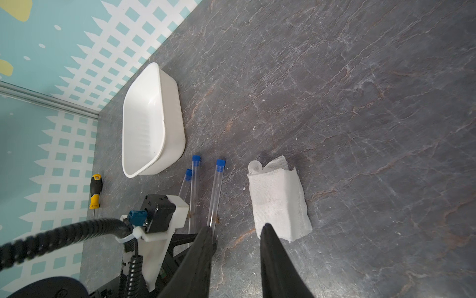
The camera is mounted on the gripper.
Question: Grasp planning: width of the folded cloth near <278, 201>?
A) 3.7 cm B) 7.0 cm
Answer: B

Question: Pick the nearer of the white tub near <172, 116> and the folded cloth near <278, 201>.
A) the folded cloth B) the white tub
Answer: A

